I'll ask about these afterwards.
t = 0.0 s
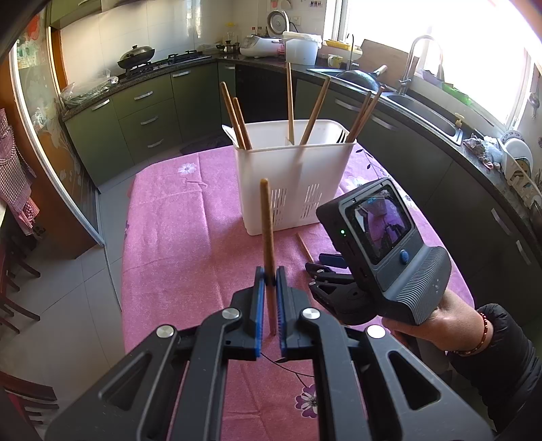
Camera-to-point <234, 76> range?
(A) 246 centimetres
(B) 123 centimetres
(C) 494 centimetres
(B) 123 centimetres
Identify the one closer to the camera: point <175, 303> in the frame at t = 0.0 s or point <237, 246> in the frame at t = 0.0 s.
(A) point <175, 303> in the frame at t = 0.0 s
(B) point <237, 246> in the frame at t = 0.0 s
(A) point <175, 303> in the frame at t = 0.0 s
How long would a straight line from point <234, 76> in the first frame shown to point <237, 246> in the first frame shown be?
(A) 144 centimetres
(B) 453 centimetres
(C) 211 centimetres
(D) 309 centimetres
(A) 144 centimetres
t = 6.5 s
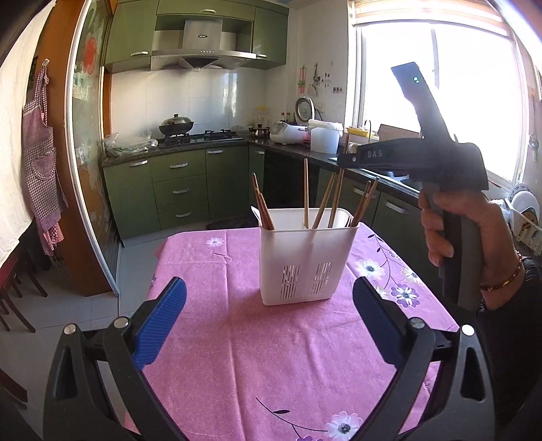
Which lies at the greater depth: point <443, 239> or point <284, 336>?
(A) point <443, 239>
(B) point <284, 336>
(B) point <284, 336>
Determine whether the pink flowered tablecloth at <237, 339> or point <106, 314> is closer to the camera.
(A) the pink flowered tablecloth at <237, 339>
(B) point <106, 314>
(A) the pink flowered tablecloth at <237, 339>
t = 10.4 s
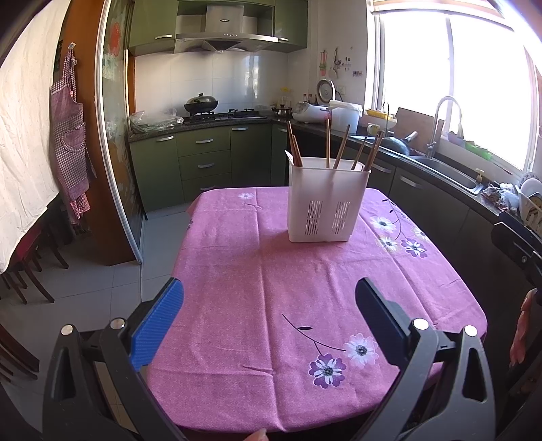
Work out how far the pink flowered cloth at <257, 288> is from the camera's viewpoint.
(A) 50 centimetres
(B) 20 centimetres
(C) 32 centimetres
(C) 32 centimetres
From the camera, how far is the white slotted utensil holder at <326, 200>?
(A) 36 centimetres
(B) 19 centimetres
(A) 36 centimetres
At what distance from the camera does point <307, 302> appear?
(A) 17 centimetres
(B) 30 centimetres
(B) 30 centimetres
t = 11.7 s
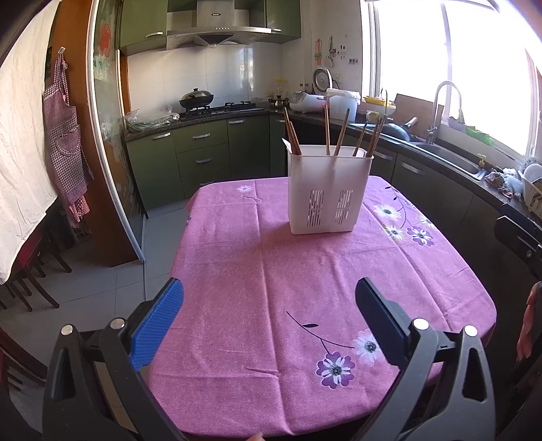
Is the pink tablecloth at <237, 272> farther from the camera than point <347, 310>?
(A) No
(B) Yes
(B) Yes
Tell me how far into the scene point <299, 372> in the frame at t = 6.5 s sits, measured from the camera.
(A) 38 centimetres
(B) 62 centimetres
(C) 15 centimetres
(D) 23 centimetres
(D) 23 centimetres
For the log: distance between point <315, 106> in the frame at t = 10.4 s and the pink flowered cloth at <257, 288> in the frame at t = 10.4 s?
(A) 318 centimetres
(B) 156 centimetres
(B) 156 centimetres
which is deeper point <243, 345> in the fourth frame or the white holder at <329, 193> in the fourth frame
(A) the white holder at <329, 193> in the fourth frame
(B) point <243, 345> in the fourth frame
(A) the white holder at <329, 193> in the fourth frame
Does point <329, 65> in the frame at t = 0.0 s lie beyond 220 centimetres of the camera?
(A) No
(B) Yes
(A) No
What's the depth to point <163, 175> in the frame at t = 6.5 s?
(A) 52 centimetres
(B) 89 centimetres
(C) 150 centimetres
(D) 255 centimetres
(C) 150 centimetres
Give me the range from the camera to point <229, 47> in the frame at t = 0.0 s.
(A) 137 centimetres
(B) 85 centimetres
(A) 137 centimetres
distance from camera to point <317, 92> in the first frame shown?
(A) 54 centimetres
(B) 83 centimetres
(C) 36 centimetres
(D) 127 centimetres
(B) 83 centimetres
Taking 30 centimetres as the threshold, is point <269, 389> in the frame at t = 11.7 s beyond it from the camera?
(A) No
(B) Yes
(A) No
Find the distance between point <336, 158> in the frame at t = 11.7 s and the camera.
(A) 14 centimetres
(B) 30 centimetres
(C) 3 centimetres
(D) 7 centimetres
(B) 30 centimetres
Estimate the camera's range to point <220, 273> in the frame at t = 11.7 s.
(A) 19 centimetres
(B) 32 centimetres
(B) 32 centimetres
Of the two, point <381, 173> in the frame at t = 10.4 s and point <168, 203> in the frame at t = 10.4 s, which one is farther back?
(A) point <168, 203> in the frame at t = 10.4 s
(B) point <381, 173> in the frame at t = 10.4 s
(A) point <168, 203> in the frame at t = 10.4 s
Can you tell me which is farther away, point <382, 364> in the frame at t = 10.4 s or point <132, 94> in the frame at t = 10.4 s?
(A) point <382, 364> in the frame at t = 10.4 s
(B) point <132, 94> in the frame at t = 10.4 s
(B) point <132, 94> in the frame at t = 10.4 s
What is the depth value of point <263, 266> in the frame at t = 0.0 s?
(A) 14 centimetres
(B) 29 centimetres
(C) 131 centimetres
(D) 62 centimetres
(B) 29 centimetres
